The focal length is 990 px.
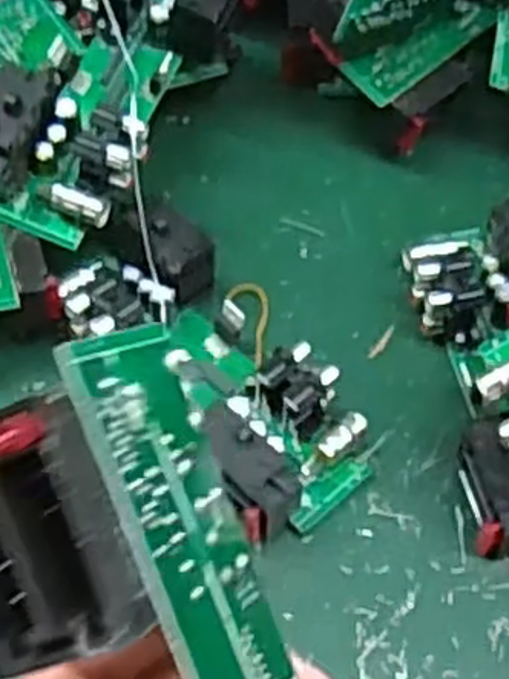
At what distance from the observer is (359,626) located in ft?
1.075

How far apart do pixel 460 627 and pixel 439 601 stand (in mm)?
11

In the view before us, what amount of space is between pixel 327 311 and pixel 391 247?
0.043 meters

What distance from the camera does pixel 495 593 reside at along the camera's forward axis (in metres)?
0.334

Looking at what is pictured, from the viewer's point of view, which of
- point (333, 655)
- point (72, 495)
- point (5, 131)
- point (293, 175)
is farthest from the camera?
point (293, 175)

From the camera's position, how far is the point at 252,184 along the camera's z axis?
17.01 inches

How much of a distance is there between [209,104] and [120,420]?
0.316 meters

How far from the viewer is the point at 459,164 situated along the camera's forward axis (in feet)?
1.459

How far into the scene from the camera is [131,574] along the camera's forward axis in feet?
0.522

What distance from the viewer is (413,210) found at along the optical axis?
430 millimetres

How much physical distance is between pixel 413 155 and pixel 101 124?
0.145 meters

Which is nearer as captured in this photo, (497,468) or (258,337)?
(497,468)

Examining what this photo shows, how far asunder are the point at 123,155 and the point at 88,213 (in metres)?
0.025

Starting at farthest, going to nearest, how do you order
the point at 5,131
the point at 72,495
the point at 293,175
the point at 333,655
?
the point at 293,175, the point at 5,131, the point at 333,655, the point at 72,495

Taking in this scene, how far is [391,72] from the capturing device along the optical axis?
421mm

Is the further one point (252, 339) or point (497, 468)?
point (252, 339)

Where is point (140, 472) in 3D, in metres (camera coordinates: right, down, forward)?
(-0.019, 0.023, 0.168)

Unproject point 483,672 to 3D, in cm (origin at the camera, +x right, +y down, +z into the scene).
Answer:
(7.6, 11.0, 32.0)

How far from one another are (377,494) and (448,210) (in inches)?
5.52

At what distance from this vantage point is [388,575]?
33.8 cm

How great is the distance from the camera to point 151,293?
37.9 cm

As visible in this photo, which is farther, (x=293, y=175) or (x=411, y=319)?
(x=293, y=175)

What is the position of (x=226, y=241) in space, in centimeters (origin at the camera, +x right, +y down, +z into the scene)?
(-1.2, -4.0, 41.5)
